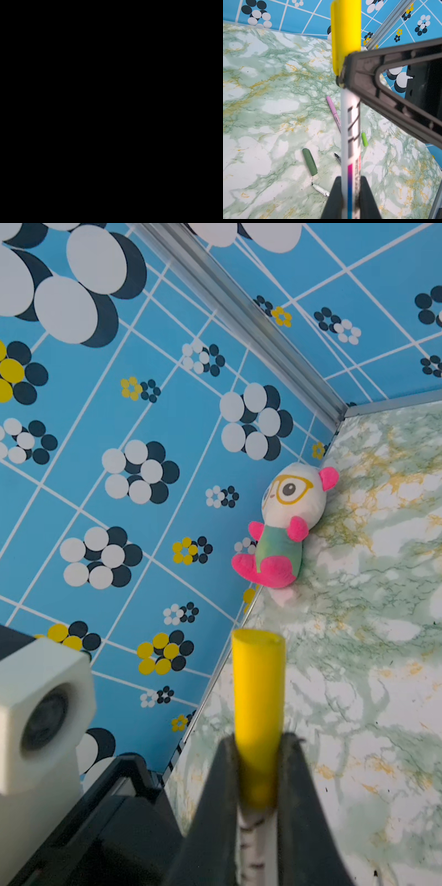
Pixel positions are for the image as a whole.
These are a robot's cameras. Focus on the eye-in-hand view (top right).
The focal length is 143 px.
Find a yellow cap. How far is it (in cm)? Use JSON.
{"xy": [347, 22], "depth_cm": 6.3}
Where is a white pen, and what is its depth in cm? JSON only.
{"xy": [349, 126], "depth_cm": 6.7}
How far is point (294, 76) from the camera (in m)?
0.41
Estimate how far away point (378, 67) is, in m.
0.07
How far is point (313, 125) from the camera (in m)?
0.37
